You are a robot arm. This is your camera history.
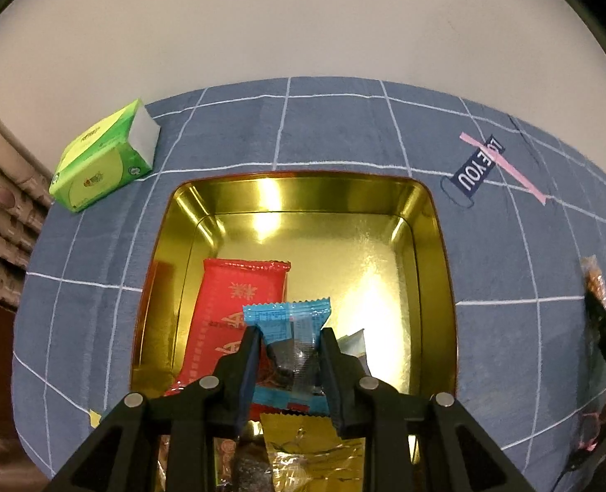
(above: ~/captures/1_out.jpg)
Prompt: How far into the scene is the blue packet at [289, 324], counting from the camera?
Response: ~11.2 centimetres

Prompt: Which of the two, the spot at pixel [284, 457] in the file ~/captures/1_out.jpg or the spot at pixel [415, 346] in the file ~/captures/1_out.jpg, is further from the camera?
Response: The spot at pixel [415, 346] in the file ~/captures/1_out.jpg

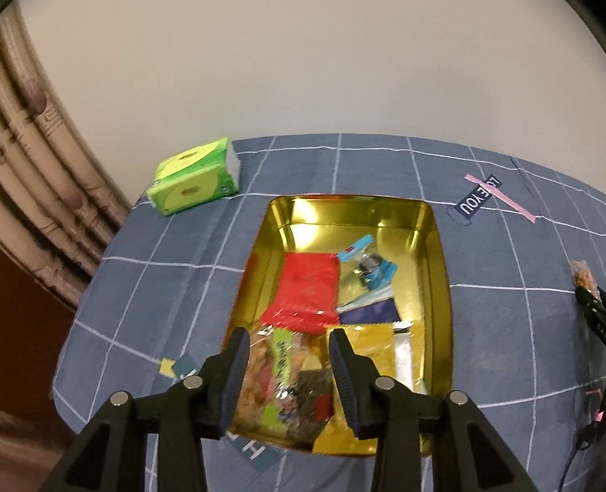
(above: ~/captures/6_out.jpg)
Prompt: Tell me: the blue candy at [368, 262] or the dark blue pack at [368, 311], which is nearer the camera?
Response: The dark blue pack

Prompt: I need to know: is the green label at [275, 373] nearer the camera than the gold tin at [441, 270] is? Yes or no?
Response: Yes

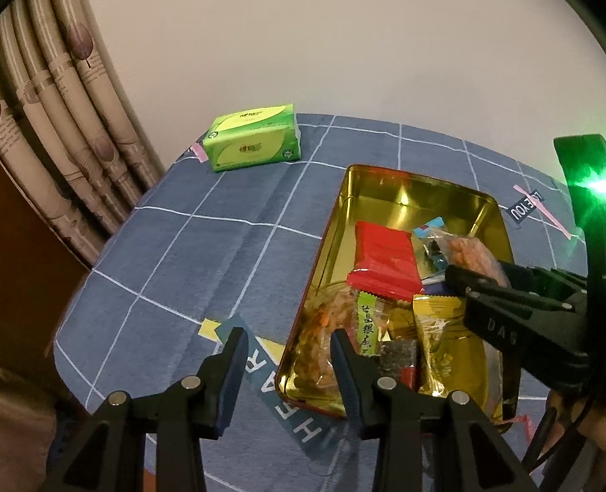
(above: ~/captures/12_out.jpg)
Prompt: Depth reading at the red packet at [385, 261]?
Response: ~18.9 centimetres

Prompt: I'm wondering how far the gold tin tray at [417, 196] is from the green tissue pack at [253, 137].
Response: ~22.3 centimetres

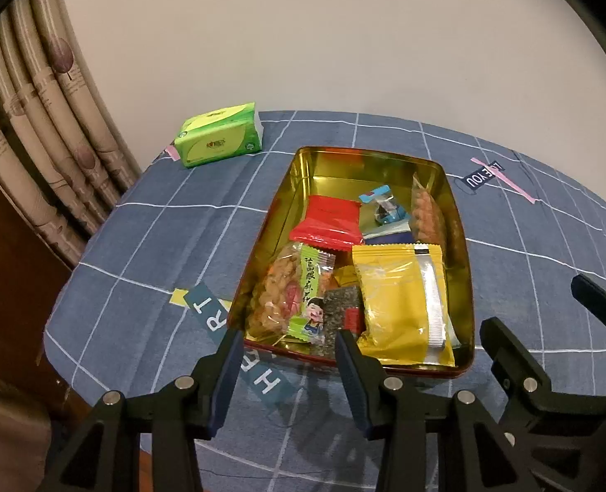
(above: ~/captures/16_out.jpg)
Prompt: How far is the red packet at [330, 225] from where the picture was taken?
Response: ~21.2 centimetres

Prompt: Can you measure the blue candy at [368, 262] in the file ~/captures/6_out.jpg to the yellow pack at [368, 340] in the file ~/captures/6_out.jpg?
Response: ~8.6 centimetres

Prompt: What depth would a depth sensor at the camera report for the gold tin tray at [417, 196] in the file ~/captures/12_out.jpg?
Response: ~26.6 centimetres

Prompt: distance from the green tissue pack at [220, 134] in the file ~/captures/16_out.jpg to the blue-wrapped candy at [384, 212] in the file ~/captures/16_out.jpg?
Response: ~26.4 centimetres

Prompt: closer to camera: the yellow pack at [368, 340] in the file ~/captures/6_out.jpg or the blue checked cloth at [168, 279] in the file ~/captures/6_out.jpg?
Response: The yellow pack

